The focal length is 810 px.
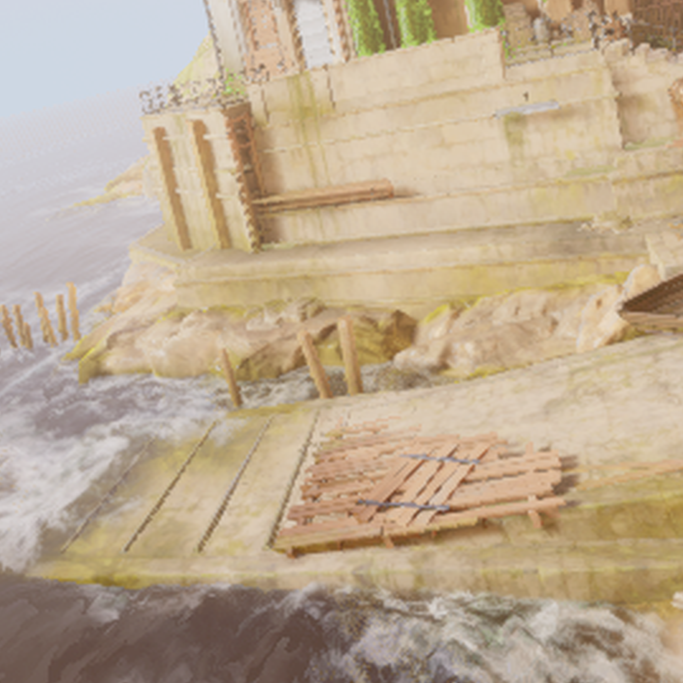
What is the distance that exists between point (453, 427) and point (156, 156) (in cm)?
1801

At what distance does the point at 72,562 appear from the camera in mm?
17665

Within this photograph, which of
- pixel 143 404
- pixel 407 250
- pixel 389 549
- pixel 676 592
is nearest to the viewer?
pixel 676 592

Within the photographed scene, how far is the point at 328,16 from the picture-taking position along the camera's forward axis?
1138 inches

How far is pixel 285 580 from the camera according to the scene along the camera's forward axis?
1606cm

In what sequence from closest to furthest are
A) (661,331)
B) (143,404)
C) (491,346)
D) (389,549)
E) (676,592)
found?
(676,592) < (389,549) < (661,331) < (491,346) < (143,404)

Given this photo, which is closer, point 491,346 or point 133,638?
point 133,638

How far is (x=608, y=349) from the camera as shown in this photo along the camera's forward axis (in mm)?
19932

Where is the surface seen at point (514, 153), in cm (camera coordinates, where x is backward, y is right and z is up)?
(-2433, 479, 558)

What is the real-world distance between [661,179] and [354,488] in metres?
11.9

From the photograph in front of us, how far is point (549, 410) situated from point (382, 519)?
4.52m

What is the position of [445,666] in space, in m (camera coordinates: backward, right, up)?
(-14.94, 1.44, -5.04)

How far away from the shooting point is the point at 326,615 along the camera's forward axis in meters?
16.0

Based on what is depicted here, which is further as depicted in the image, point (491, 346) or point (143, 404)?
point (143, 404)

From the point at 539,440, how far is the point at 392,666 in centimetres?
520

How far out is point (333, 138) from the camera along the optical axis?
2591cm

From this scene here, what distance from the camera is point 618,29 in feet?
83.6

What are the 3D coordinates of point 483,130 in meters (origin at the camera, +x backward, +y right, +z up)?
(-24.31, 3.99, 6.29)

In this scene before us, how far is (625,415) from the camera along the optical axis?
1731cm

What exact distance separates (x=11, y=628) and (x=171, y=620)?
3900 mm

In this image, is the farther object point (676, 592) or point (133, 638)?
point (133, 638)

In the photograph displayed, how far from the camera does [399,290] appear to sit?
985 inches

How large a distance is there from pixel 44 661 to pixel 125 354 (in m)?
12.5
